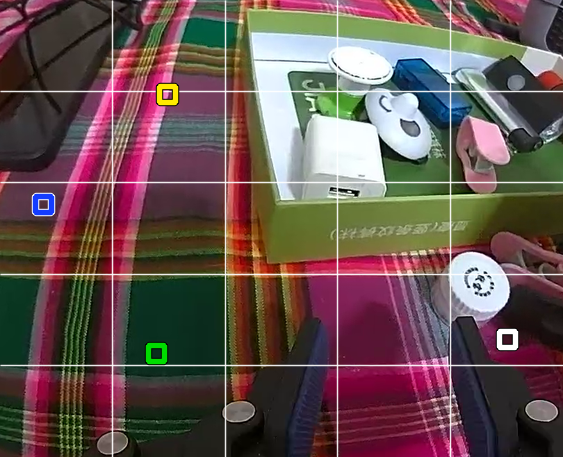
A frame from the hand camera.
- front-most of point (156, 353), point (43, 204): Point (156, 353).
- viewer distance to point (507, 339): 15.0 centimetres.
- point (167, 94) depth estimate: 21.9 centimetres.
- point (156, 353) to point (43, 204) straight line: 8.6 centimetres.
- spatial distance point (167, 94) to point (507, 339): 20.4 centimetres.
